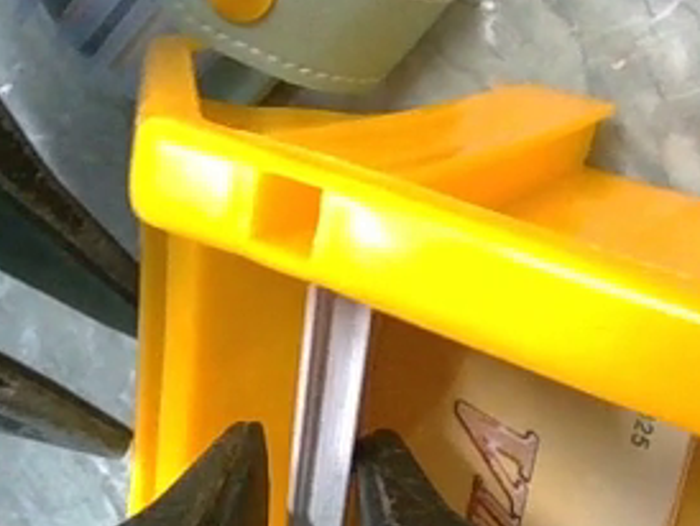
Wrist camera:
> Please compare the spot at pixel <476, 85> and the spot at pixel <67, 167> and say which is nearer to the camera.
spot at pixel <476, 85>
> Give me the depth of the spot at pixel <632, 453>. In centimetres, please. Just the number.
15.5
> Calculate the distance from the spot at pixel <632, 453> to the spot at pixel <67, 167>. In centimetres, please. Just the number.
12.4
> Determine whether the spot at pixel <652, 307> or the spot at pixel <289, 37> is closer to the camera.
spot at pixel <652, 307>
> Judging from the image, how far is the spot at pixel <476, 85> from the spot at pixel <440, 93>? In centimetres, please. Just the number.
0.6
